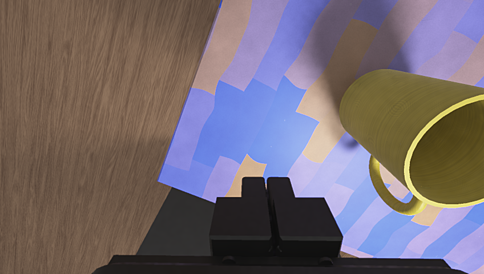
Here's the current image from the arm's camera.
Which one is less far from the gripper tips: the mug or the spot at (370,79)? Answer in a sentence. The mug is nearest.
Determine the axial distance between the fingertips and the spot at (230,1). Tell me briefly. About 5.1 in, forward only.
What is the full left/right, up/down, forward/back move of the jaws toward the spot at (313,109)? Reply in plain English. 2.4 in to the right, 0.5 in up and 5.0 in forward, relative to the hand.
